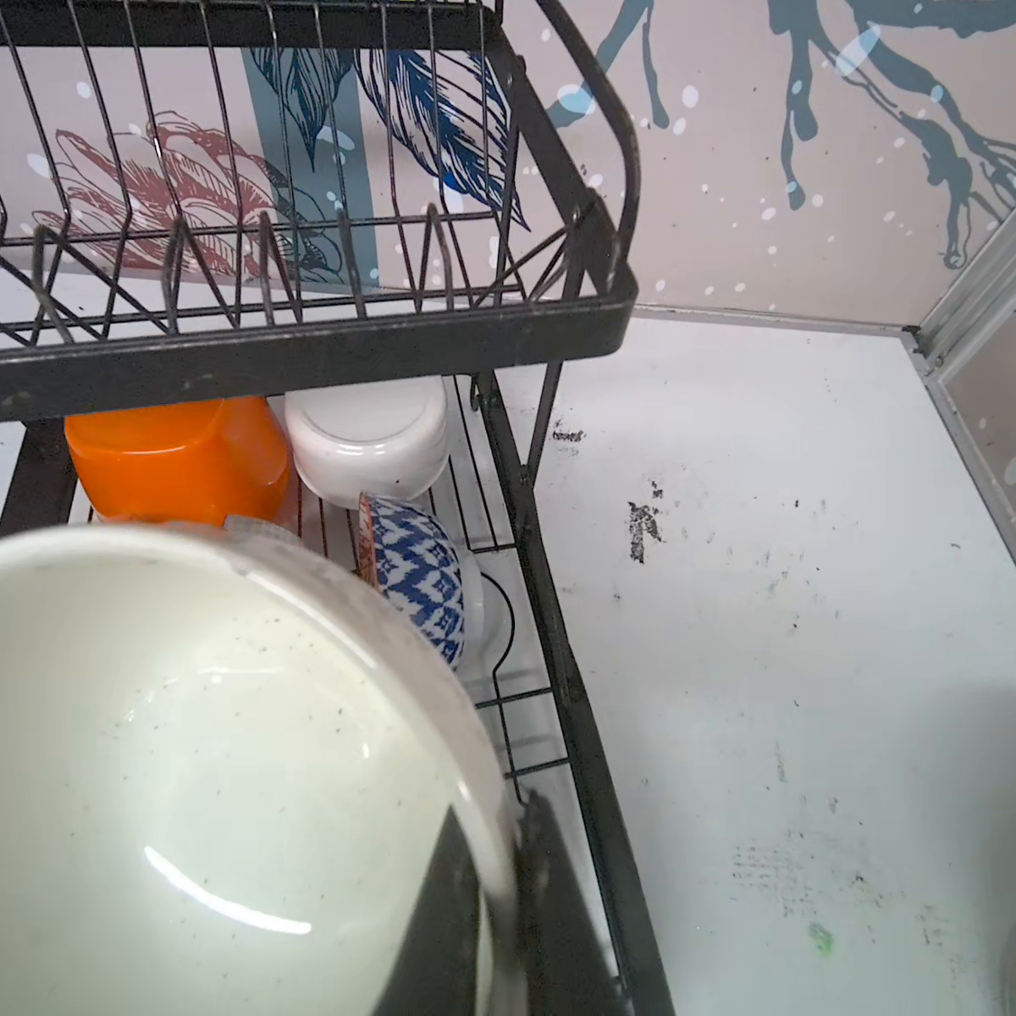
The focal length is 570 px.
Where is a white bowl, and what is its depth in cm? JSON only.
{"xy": [363, 432], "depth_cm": 34.2}
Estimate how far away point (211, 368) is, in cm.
14.0
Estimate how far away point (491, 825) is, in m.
0.073
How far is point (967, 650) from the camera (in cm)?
38.6
